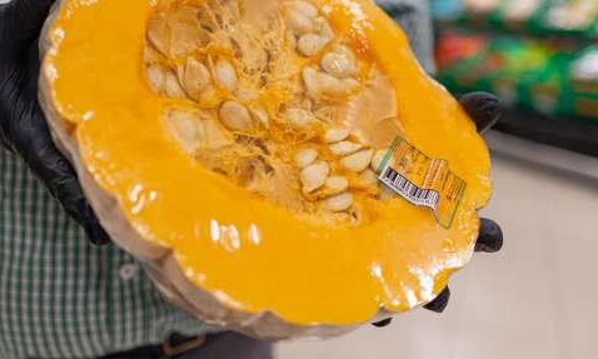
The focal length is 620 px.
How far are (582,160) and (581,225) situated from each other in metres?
0.97

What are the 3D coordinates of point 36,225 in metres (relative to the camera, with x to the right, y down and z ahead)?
(-0.34, 0.06, 0.83)

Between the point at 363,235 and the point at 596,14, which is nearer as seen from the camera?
the point at 363,235

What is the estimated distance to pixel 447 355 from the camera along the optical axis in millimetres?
2423

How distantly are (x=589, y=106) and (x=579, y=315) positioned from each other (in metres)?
2.15

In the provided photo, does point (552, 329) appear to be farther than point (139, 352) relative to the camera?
Yes

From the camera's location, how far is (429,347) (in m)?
2.48

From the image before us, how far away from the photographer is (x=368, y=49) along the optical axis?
74 centimetres

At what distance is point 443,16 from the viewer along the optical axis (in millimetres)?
5591

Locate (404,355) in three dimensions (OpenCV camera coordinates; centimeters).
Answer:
(40, 67, 244)

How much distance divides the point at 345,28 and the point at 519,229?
2960 mm

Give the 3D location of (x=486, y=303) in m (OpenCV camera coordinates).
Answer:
(0.81, 0.53, 2.74)

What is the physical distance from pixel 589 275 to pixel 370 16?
2.51 m

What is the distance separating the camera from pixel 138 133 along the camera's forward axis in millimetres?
544

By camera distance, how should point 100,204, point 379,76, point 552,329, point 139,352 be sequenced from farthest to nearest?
point 552,329, point 139,352, point 379,76, point 100,204

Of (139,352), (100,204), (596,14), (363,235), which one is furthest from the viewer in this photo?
(596,14)

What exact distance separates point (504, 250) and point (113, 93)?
9.57 feet

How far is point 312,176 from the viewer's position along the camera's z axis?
0.64 meters

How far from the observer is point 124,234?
1.68ft

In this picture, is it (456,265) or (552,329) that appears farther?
(552,329)

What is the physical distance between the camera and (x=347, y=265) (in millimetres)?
583

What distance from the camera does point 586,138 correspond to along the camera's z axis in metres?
4.25

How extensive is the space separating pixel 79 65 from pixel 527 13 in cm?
481
